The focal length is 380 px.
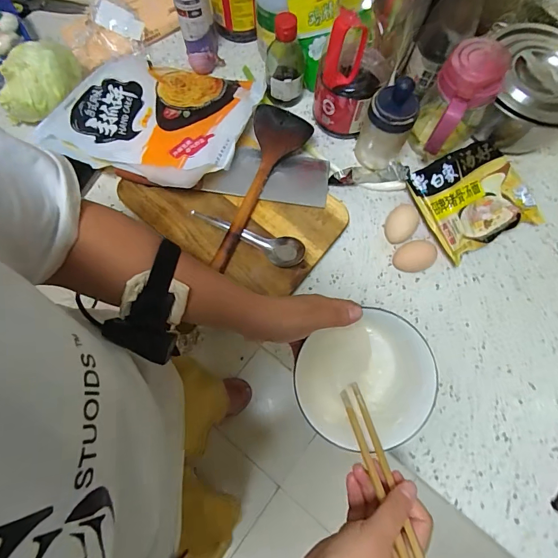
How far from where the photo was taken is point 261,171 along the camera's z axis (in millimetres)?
532

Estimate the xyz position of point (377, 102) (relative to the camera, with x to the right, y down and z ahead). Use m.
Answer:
(0.128, -0.230, 0.473)

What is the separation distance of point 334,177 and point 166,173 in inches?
9.56

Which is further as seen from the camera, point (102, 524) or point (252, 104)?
point (252, 104)

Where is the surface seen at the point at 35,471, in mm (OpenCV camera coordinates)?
(-117, 91, 187)

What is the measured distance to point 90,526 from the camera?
0.686ft

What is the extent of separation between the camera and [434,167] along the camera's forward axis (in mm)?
518

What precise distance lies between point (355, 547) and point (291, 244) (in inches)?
12.48

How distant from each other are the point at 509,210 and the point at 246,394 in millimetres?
956

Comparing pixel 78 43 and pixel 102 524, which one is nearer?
pixel 102 524

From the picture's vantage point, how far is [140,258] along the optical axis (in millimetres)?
341

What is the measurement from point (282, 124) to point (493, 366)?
1.435 ft

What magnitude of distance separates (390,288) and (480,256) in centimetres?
14.0

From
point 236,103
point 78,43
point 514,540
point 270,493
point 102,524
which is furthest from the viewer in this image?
point 270,493

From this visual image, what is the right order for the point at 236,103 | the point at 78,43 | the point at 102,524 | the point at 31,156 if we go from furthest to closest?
the point at 78,43, the point at 236,103, the point at 31,156, the point at 102,524

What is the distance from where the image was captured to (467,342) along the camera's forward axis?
514 millimetres

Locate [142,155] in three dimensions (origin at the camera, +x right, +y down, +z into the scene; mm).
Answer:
(-189, -173, 503)

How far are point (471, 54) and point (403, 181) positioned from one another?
0.17m

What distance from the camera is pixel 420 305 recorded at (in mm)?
527

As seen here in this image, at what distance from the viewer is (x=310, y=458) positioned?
1220 millimetres

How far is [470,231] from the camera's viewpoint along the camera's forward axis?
0.53 metres

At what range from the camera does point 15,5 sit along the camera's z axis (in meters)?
0.64

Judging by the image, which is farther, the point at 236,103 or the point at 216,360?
the point at 216,360
